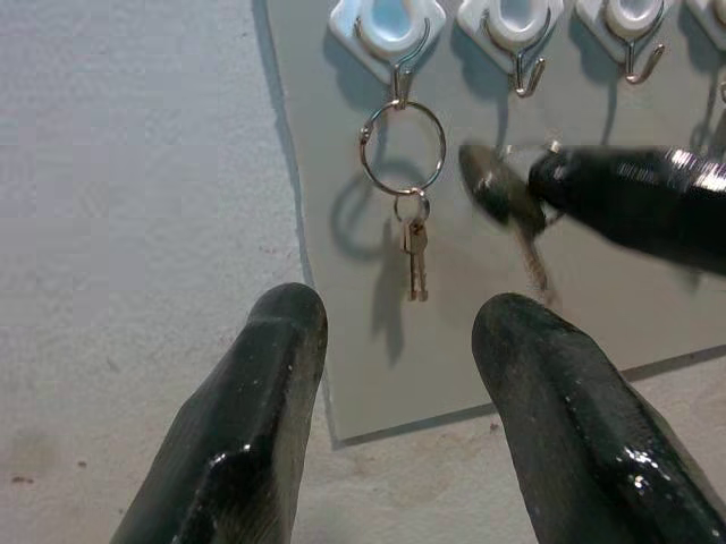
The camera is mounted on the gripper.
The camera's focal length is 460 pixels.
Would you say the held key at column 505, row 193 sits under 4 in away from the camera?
no
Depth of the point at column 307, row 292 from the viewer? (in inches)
3.9 in
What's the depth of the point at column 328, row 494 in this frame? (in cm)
24.9 cm
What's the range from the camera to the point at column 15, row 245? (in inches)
7.5 in
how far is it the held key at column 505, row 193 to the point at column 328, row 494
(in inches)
7.5 in
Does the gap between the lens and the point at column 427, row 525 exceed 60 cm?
no
